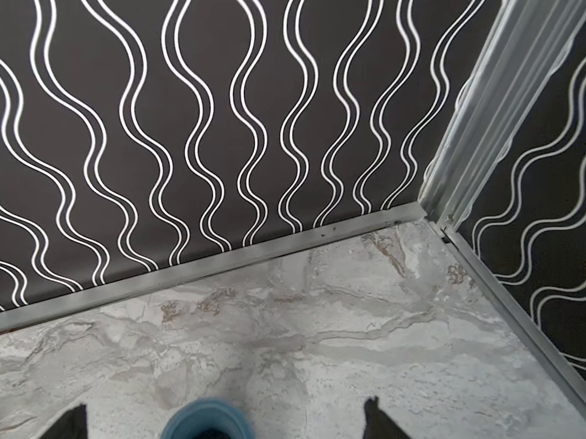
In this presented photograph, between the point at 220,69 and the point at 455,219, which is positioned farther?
the point at 455,219

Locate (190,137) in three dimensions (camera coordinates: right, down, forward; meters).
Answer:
(-0.083, -0.061, 0.262)

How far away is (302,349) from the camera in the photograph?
0.907ft

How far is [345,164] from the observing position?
345 mm

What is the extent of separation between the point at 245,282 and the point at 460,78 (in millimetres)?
252

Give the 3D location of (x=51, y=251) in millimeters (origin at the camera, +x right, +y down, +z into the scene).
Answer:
(-224, 28, 276)

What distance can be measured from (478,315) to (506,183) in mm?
129

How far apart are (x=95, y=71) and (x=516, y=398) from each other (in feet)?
1.186

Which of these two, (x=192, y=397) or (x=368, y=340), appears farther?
(x=368, y=340)

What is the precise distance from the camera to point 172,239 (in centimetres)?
32.2

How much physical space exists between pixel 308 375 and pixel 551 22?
0.300m

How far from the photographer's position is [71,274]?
29.9 centimetres

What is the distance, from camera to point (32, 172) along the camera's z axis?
0.227m

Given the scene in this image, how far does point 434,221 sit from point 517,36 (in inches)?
6.88

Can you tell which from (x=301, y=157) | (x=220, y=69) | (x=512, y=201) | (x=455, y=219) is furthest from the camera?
(x=455, y=219)

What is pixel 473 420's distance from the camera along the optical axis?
0.257 metres

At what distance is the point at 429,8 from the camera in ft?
0.900

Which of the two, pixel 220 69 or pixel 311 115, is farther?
pixel 311 115

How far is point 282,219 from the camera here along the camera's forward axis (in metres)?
0.361

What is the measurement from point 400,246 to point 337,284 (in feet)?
0.250

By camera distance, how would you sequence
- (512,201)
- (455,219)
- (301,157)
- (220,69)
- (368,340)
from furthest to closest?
(455,219)
(512,201)
(301,157)
(368,340)
(220,69)

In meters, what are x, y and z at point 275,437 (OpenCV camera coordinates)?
(-0.013, 0.146, 0.233)

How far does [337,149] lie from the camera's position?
33.0cm
